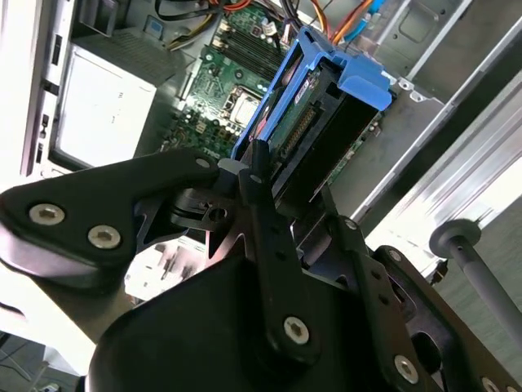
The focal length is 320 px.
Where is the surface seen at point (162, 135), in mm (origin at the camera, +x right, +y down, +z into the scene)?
(-138, -83, 454)

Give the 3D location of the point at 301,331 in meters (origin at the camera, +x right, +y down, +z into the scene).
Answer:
(0.008, 0.028, 0.066)

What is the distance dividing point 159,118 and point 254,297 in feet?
1.122

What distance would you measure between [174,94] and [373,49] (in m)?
0.243

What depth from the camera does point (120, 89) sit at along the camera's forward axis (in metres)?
0.299

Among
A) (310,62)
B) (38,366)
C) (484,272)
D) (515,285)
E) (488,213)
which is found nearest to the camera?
(310,62)

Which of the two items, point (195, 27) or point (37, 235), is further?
point (195, 27)

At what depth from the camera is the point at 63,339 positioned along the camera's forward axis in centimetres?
6.6

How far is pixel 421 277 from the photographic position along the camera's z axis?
11.2 centimetres

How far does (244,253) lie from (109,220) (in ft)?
0.120

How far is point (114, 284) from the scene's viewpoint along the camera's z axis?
0.068m

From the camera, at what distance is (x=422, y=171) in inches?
11.91

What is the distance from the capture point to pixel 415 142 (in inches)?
11.62

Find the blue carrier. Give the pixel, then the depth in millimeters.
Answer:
[326,106], 120 millimeters

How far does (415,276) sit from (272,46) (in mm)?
351

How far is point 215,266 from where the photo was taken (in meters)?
0.081

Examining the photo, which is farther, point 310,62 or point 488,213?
point 488,213

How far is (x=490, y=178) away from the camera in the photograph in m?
0.487
